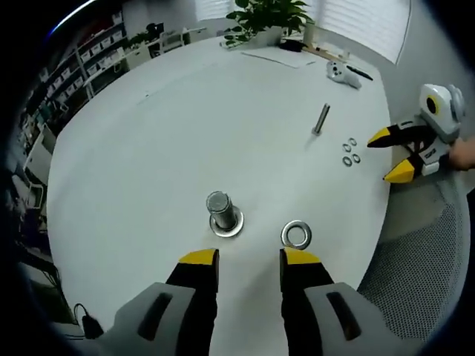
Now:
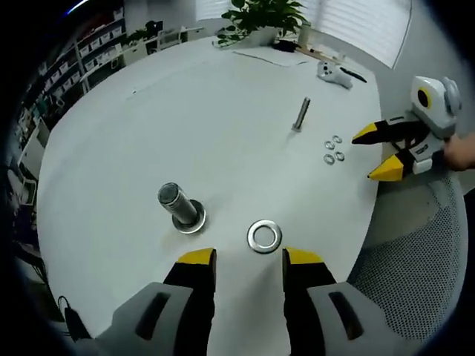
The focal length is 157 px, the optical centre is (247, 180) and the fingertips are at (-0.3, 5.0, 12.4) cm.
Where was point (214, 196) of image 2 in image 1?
[246, 199]
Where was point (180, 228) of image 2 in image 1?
[218, 232]
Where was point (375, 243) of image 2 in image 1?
[389, 239]
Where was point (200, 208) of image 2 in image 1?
[238, 212]
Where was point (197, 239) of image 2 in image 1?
[233, 242]
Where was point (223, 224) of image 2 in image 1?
[257, 226]
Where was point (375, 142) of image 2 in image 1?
[387, 145]
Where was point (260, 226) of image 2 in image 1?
[292, 226]
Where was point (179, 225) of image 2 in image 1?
[217, 229]
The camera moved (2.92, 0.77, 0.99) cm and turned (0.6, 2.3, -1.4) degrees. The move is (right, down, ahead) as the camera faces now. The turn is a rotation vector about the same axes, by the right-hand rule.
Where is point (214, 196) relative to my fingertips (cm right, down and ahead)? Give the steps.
Match in image 1: (246, 199)
Lens distortion: small
With the camera's turn undone = (246, 199) rotated by (-0.6, -2.3, 1.4) degrees = (239, 201)
Parallax in x = 239 - 214 = 25 px
Pixels from centre = 239 - 247 = -8 px
Depth = (focal length × move right - pixels from centre × move ahead) / parallax = (157 × 2.92 - (-8) × 0.99) / 25 = (458.44 - (-7.92)) / 25 = 466.36 / 25 = 18.7 cm
Right of the camera = (x - centre x) × depth / focal length = (214 - 247) × 18.7 / 157 = -3.9 cm
Down from the camera = (y - centre y) × depth / focal length = (196 - 180) × 18.7 / 157 = 1.9 cm
From the fingertips = (right, down, depth) - fingertips = (-3.9, 1.9, 18.7) - (-0.3, 5.0, 12.4) = (-3.6, -3.1, 6.3) cm
Would the fingertips close on that exact spot? no
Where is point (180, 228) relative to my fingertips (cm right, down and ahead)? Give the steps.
Match in image 1: (218, 232)
Lens distortion: too large to triangulate
Depth ≈ 13.9 cm
Right of the camera ≈ -6.5 cm
Down from the camera ≈ 4.7 cm
From the fingertips = (right, down, depth) - fingertips = (-6.5, 4.7, 13.9) - (-0.3, 5.0, 12.4) = (-6.2, -0.3, 1.5) cm
Would the fingertips close on that exact spot? no
